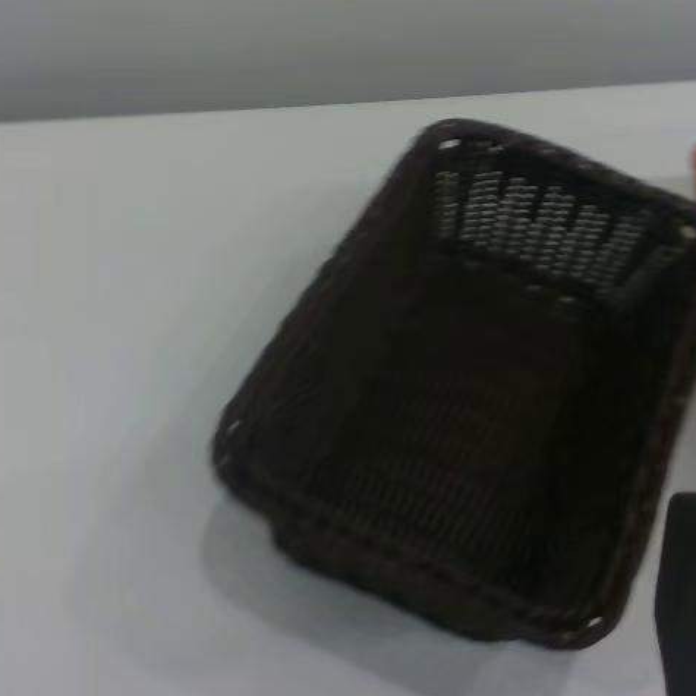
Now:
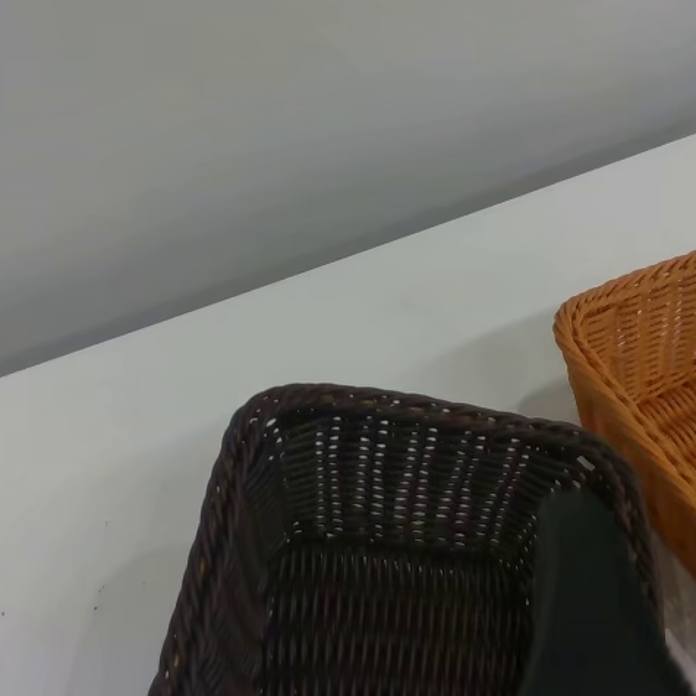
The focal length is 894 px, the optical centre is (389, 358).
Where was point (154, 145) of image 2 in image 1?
out of view
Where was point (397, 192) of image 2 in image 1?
out of view
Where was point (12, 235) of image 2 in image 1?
out of view
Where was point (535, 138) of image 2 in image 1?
out of view
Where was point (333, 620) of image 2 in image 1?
[452, 306]
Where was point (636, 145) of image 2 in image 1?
out of view
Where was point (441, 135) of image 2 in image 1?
out of view
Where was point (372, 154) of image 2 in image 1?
out of view
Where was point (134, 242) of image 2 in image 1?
out of view
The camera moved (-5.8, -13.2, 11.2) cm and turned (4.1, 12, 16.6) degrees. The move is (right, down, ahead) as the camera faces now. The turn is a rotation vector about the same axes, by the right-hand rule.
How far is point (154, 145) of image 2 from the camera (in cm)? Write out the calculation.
Same point in image 1: out of view, so can't triangulate
Depth by eye ≈ 63.7 cm
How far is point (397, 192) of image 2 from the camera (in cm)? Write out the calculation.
Same point in image 1: out of view, so can't triangulate
Depth by eye ≈ 78.8 cm
